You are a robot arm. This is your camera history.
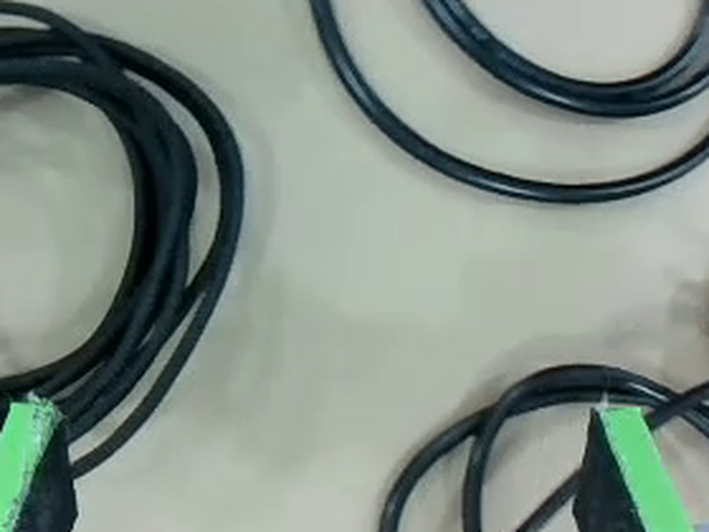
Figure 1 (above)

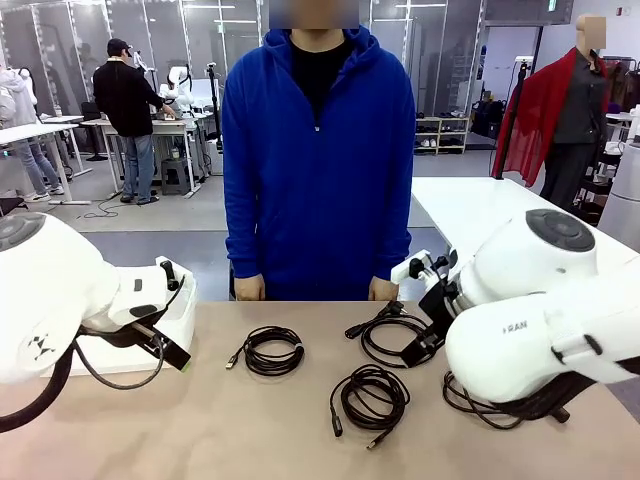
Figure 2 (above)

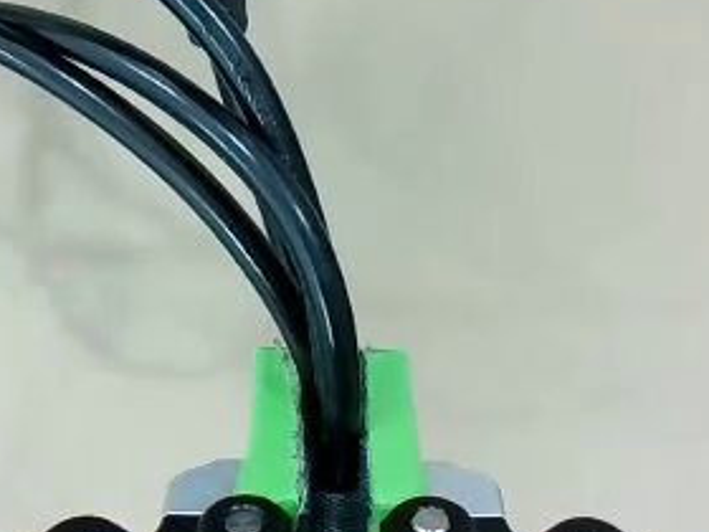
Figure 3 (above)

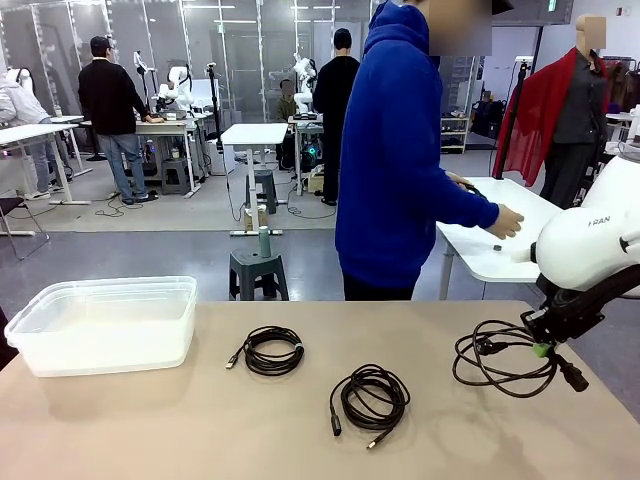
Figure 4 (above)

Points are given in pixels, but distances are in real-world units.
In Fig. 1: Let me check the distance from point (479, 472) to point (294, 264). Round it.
The distance is about 0.09 m.
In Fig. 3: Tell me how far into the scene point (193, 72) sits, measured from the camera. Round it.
That's 0.25 m.
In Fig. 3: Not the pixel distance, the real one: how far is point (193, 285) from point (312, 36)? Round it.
My estimate is 0.08 m.
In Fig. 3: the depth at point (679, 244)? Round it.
0.27 m or so.
